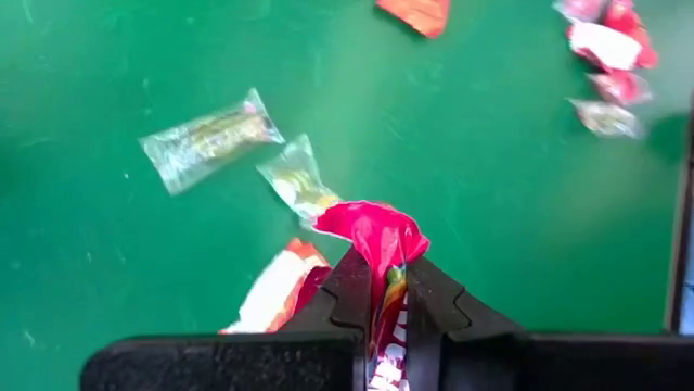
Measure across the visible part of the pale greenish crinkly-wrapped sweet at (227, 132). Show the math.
Physical span ≈ 7.6 cm
Opposite edges: (156, 167), (267, 113)
Apparent span = √((267 − 156)² + (167 − 113)²) = 123 px
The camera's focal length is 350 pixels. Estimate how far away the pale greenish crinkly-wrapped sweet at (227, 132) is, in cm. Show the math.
Distance = focal length × physical span ÷ apparent span = 350 × 7.6 ÷ 123 = 21.6 cm
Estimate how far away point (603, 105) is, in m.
0.333
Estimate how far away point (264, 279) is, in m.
0.225
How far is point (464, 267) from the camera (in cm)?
27.9
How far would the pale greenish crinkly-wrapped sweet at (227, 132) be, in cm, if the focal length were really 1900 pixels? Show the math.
Distance = focal length × physical span ÷ apparent span = 1900 × 7.6 ÷ 123 = 117.4 cm
